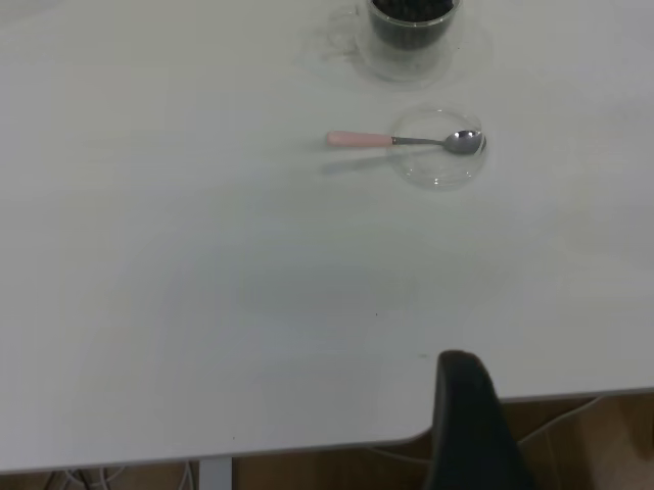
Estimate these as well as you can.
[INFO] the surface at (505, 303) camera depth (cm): 49.8
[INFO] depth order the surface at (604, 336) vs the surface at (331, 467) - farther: surface at (331, 467)
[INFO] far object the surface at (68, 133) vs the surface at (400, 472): surface at (400, 472)
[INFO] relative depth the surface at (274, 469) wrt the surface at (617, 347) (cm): 66.2
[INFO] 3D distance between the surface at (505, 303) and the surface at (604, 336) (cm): 7.7
